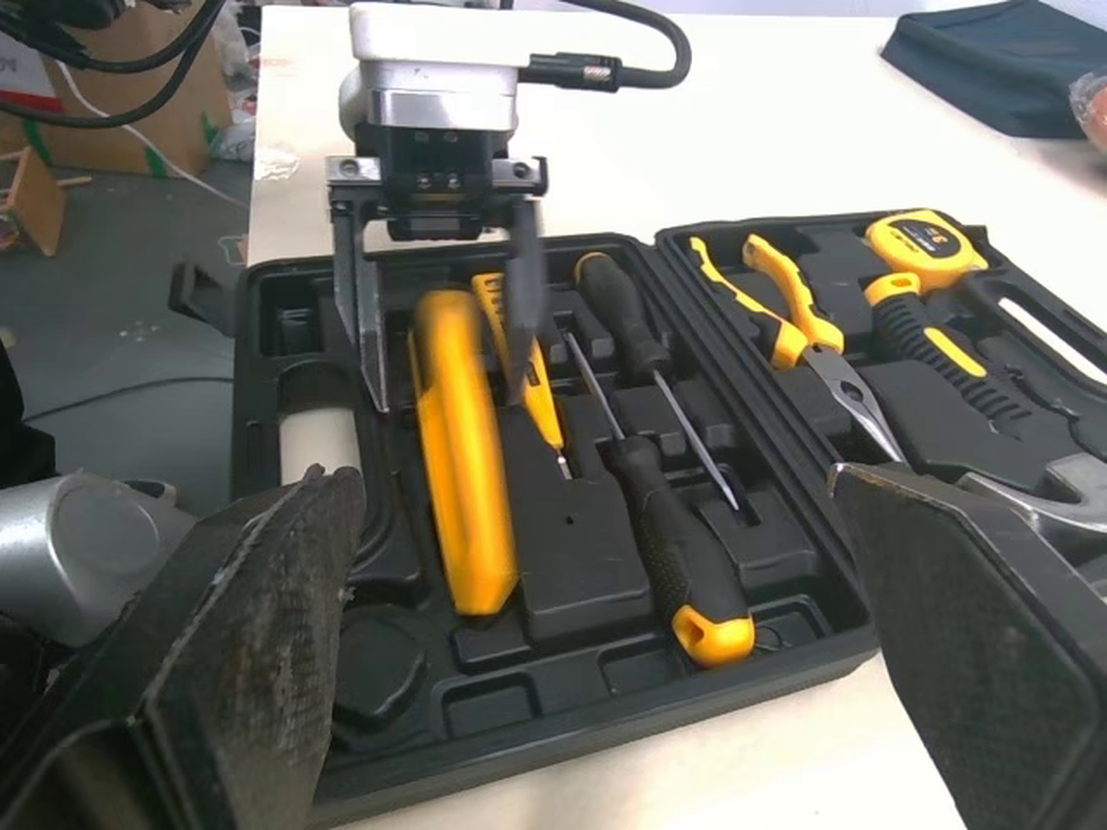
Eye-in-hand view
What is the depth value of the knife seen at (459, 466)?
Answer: about 21.1cm
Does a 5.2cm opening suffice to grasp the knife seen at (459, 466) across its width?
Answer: yes
